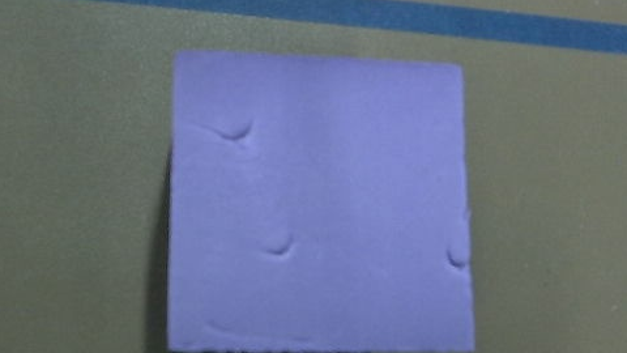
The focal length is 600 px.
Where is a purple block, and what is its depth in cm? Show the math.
Location: (319, 215)
Opposite edges: (171, 201), (465, 201)
Size in pixels = 465 - 171 = 294 px
Physical size ≈ 6.1 cm
Distance from the camera = focal length · physical size / size in pixels = 600 · 6.1 / 294 = 12.4 cm
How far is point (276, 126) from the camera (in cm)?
12.3
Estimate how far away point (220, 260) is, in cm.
11.9
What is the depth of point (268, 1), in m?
0.189
